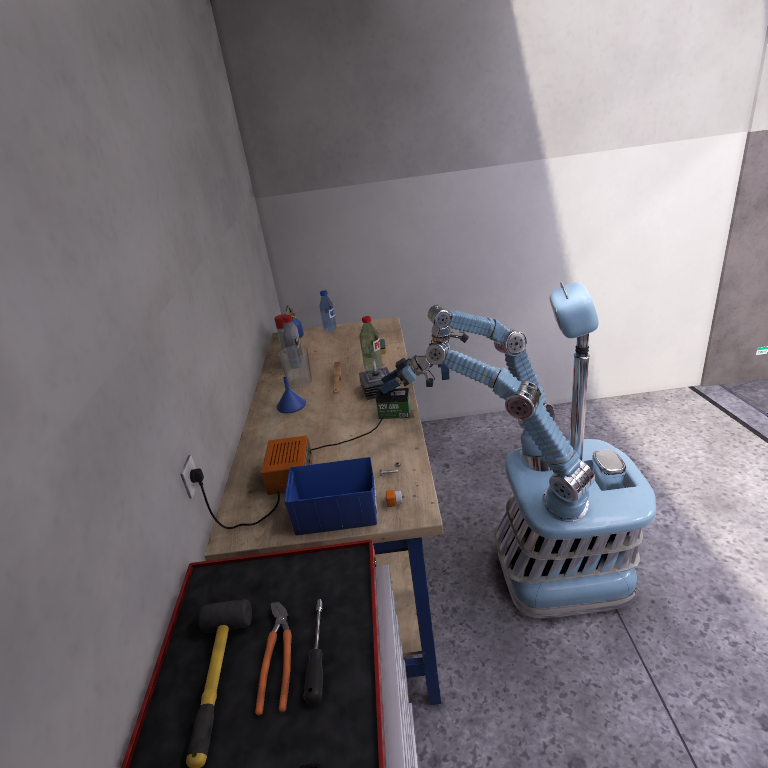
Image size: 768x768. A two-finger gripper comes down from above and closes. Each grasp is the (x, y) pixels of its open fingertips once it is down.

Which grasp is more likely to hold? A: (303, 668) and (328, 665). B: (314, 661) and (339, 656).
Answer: A

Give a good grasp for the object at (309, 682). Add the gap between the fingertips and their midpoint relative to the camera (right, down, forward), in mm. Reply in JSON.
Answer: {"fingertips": [[302, 680], [328, 677]], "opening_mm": 51, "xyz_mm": [-132, 569, 1051]}

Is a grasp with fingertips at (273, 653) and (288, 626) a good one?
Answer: No

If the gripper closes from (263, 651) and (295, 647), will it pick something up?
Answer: Yes

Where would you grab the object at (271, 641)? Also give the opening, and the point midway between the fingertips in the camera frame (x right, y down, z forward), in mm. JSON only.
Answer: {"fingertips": [[261, 656], [296, 652]], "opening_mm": 73, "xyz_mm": [-214, 552, 1111]}

